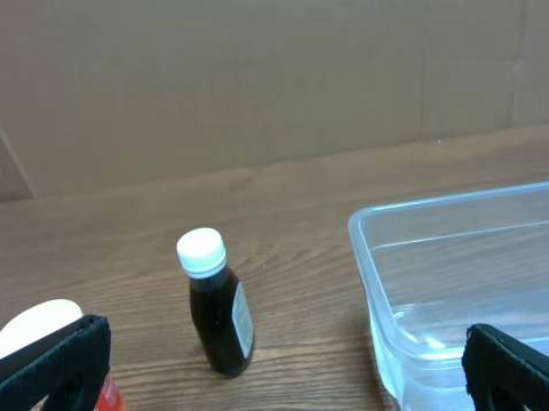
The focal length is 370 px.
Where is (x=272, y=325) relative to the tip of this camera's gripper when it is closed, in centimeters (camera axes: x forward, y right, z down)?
(21.7, -0.3, 6.8)

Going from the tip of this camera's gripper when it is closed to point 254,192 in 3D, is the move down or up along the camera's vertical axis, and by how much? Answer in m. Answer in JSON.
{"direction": "up", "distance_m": 0.053}

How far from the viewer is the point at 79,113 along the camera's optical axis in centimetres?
57.8

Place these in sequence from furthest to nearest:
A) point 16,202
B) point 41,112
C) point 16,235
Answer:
point 16,202, point 41,112, point 16,235

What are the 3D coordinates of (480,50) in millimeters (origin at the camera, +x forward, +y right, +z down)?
(546, 311, -234)

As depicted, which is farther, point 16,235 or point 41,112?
point 41,112

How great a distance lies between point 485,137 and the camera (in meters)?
0.58

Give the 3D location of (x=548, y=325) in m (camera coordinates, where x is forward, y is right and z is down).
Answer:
(0.268, 0.205, 0.090)

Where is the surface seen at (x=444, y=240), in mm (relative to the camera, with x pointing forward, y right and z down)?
(267, 124, 26)

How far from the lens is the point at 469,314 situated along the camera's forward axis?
288 millimetres

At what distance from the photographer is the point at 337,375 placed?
10.38 inches

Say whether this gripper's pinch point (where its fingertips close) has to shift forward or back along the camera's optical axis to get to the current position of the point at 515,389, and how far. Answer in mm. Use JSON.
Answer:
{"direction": "back", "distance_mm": 22}

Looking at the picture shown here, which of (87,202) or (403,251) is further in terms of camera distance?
(87,202)

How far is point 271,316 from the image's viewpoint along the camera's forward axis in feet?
1.06

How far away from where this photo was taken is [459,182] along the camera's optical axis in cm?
47.2

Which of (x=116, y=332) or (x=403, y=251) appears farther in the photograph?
(x=116, y=332)

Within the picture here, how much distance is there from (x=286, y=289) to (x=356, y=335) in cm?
8.2

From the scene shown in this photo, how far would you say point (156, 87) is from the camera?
561 mm

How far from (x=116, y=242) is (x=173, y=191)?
5.33 inches

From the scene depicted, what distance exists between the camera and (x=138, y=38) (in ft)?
1.74

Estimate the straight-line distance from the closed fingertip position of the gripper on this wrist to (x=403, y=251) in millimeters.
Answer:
201

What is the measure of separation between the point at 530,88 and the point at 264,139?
429 millimetres

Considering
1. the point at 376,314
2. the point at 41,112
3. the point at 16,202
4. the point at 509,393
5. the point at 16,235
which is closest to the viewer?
the point at 509,393

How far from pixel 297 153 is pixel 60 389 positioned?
21.85 inches

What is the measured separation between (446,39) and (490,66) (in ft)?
0.28

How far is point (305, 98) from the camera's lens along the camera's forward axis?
574 millimetres

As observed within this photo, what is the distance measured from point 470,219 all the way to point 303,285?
0.16 meters
